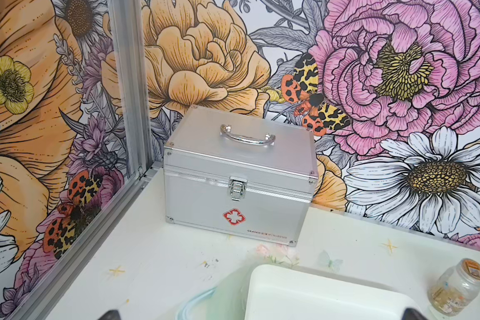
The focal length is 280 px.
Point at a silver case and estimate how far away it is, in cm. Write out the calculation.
Pixel: (210, 163)
Edges: (164, 160), (315, 189)
Size in the image = sqrt((315 - 164)**2 + (189 - 160)**2) = 154 px
Real size ~ 24.9 cm
Distance from the camera = focal length * real size / size in the image = 280 * 24.9 / 154 = 45.3 cm
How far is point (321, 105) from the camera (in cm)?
54.2
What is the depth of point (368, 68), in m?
0.491
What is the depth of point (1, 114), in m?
0.333
